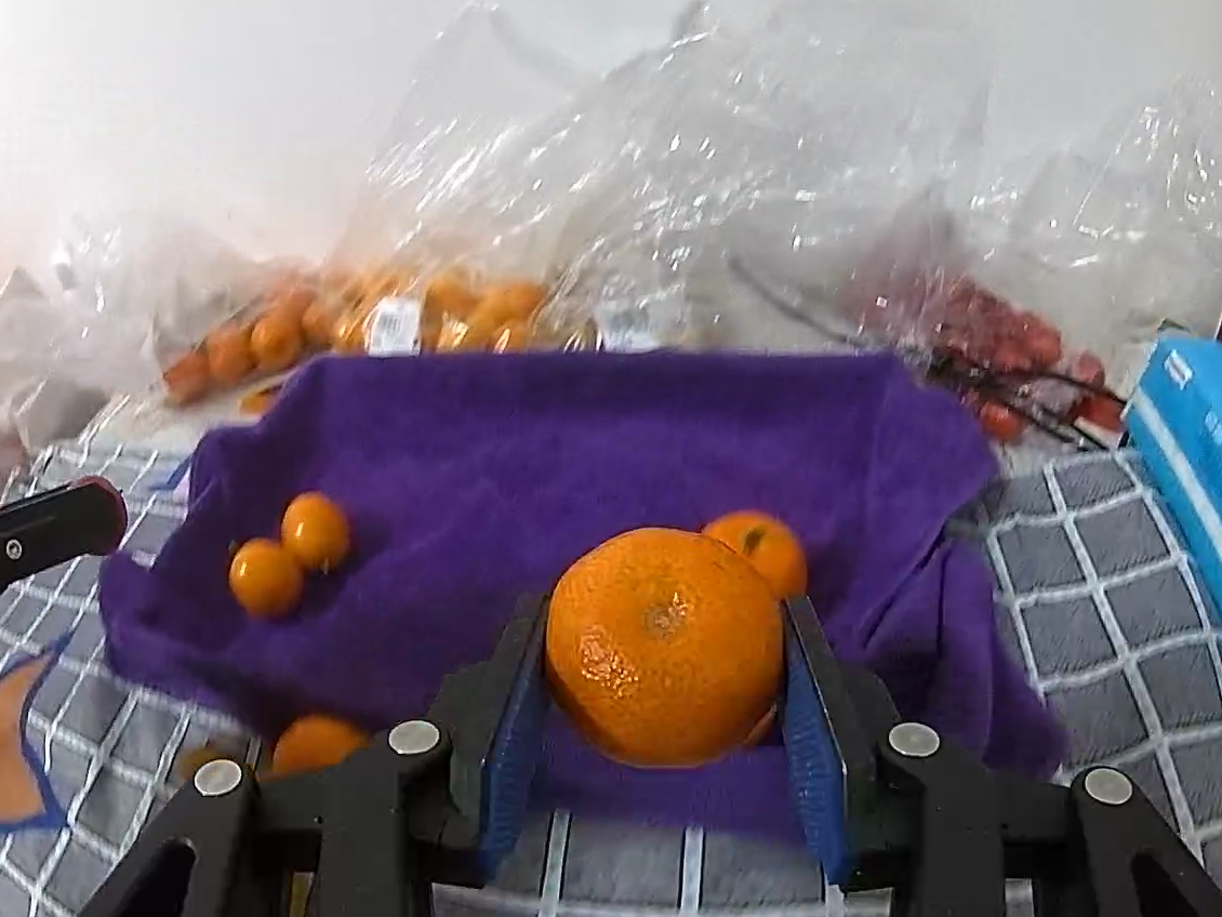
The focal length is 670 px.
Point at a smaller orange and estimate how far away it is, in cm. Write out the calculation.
Pixel: (756, 535)
Opposite edges: (727, 515), (807, 581)
Size in the image = √((807 − 727)² + (581 − 515)²) = 104 px
Real size ≈ 3.6 cm
Depth = focal length × real size ÷ size in the image = 670 × 3.6 ÷ 104 = 23.2 cm
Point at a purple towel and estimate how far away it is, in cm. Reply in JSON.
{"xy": [474, 476], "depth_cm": 31.6}
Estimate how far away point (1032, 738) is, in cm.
17.6
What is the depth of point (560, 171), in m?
0.371
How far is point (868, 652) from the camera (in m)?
0.208
